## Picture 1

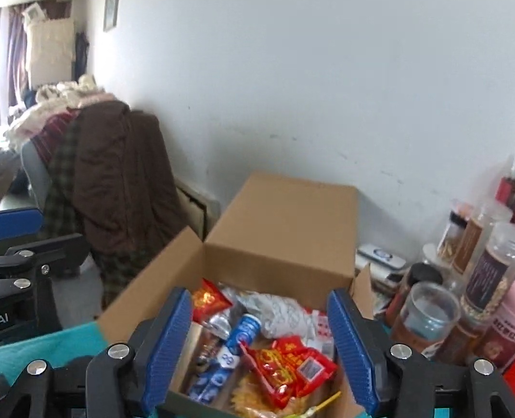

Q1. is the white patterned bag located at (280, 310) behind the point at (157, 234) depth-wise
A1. no

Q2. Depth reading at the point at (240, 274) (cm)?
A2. 44.7cm

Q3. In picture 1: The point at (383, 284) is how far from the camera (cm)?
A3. 48.6cm

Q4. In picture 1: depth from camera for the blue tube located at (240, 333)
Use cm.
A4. 33.3cm

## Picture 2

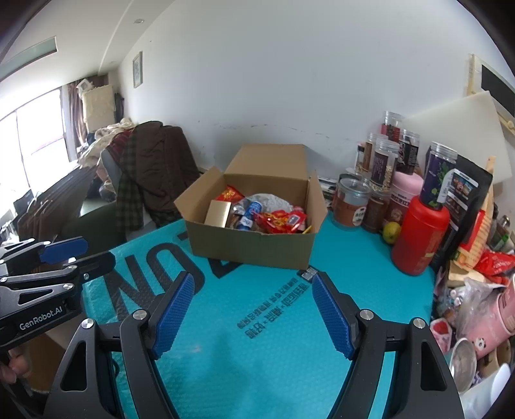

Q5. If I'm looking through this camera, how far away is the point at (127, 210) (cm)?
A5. 73.7cm

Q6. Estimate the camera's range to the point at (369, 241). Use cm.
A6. 41.9cm

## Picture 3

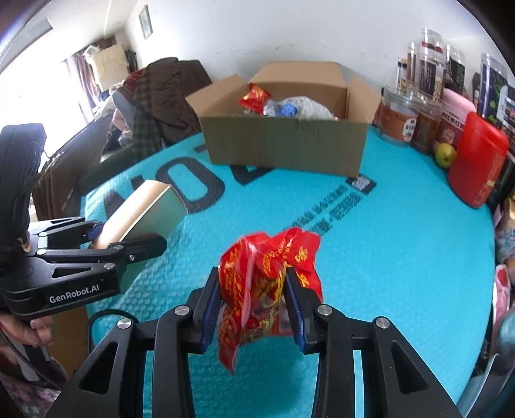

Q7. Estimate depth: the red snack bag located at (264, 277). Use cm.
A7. 9.8cm

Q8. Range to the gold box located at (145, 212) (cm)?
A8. 13.9cm

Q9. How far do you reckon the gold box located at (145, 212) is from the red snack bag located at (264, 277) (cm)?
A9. 10.5cm

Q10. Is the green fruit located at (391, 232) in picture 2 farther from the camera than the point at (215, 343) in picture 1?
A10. yes

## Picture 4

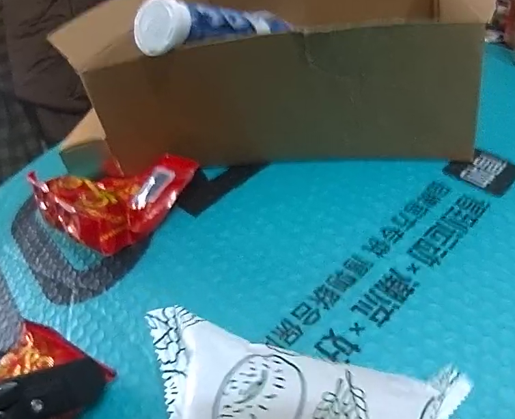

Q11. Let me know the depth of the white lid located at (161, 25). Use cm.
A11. 20.1cm

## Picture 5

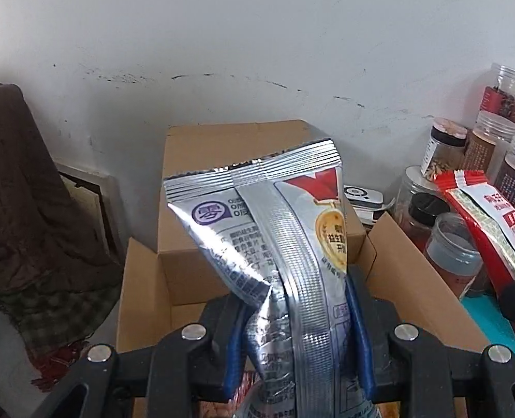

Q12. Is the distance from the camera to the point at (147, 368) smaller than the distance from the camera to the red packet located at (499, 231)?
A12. yes

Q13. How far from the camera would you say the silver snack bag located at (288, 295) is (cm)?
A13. 8.4cm

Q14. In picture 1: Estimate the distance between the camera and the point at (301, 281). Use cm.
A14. 42.2cm

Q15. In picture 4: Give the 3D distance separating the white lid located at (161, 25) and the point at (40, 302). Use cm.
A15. 16.3cm

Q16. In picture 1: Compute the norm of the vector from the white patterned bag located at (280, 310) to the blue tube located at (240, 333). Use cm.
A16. 6.1cm

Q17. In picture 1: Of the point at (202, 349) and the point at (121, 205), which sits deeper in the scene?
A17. the point at (121, 205)

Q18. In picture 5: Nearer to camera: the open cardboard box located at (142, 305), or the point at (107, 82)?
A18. the open cardboard box located at (142, 305)

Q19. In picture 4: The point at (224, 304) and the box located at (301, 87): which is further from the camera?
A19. the box located at (301, 87)

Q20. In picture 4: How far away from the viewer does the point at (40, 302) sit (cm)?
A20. 21.8cm

